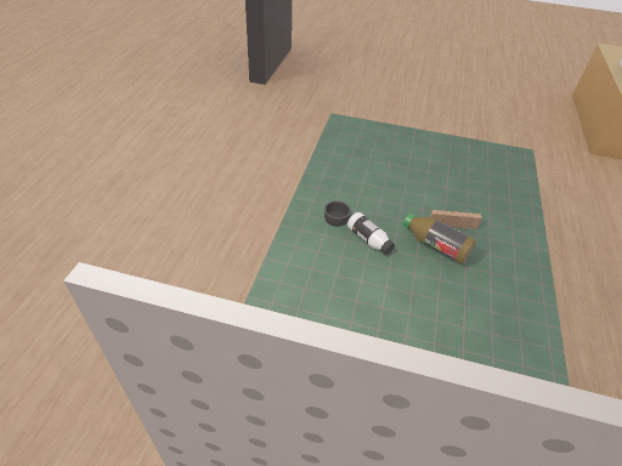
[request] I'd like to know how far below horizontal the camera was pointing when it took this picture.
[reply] roughly 45°
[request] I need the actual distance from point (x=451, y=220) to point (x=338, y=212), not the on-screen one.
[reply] roughly 0.25 m
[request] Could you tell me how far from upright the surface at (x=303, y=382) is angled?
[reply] roughly 0°
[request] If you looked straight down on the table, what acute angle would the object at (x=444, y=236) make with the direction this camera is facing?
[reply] roughly 54°
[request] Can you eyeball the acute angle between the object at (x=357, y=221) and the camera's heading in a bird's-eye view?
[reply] roughly 42°
